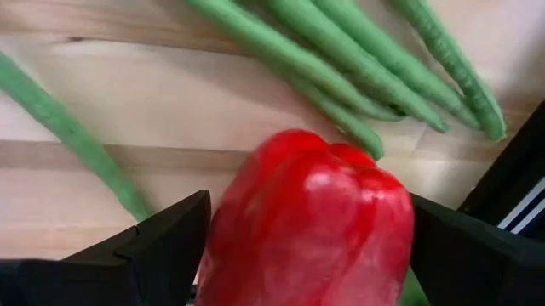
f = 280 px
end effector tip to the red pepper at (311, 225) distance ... 4 cm
